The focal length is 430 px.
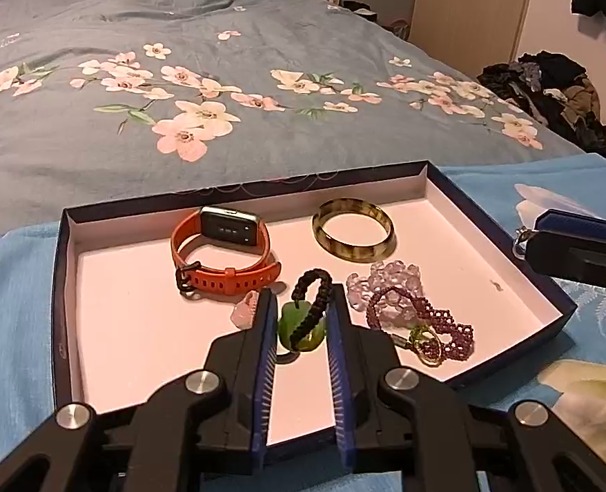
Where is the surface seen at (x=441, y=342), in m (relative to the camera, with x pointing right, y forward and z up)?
(0.084, 0.246, -0.060)

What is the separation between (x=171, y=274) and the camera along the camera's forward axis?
0.883 ft

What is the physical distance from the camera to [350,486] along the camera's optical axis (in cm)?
18.1

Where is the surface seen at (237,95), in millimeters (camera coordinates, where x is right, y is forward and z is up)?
(-107, 661, 245)

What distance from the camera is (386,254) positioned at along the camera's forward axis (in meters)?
0.31

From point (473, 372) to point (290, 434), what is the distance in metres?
0.10

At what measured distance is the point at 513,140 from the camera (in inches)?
27.51

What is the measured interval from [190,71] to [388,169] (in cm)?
57.0

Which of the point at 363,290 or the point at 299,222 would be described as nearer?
the point at 363,290

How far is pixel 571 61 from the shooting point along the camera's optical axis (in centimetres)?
139.4

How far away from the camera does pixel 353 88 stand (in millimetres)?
816

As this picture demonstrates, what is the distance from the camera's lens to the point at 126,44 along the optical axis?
768mm

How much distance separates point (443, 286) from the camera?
0.947 feet

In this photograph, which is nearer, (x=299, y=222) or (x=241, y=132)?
(x=299, y=222)

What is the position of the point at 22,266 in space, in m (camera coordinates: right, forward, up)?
(-0.194, 0.250, -0.020)

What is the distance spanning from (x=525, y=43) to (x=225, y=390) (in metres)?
2.15

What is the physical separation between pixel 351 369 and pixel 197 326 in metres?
0.17

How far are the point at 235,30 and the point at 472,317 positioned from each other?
106.5 centimetres

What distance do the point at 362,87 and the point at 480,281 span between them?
63.9cm

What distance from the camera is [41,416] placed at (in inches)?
7.05

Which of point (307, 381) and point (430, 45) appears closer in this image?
point (307, 381)

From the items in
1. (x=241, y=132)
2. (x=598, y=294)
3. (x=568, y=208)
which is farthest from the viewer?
(x=241, y=132)

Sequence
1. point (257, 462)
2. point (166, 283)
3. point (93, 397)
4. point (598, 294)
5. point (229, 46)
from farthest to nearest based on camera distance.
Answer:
point (229, 46), point (598, 294), point (166, 283), point (93, 397), point (257, 462)
